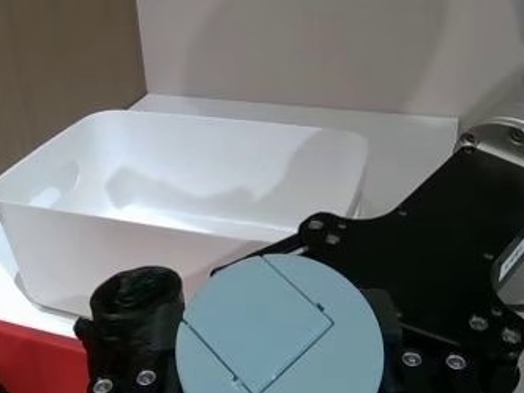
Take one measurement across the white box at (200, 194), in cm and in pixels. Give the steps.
Actual span ≈ 32.7 cm
Endpoints: (6, 227), (365, 166)
Apparent span = √((365 - 6)² + (227 - 166)²) = 364 px
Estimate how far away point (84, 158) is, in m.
0.643
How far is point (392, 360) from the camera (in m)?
0.161
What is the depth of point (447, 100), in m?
0.873
